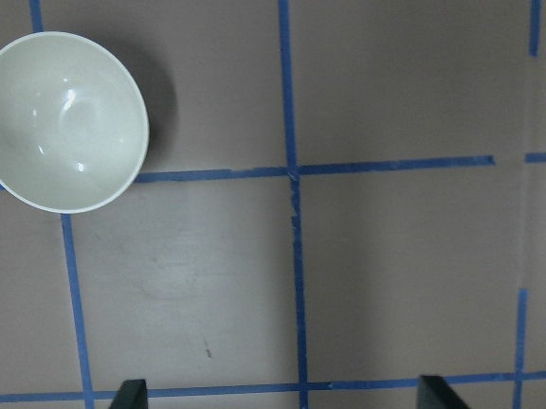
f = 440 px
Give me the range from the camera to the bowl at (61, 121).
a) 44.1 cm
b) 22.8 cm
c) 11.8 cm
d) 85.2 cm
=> a) 44.1 cm
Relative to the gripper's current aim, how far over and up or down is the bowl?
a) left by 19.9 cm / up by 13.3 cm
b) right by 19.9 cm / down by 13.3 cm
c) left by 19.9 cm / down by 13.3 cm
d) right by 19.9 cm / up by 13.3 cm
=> a) left by 19.9 cm / up by 13.3 cm
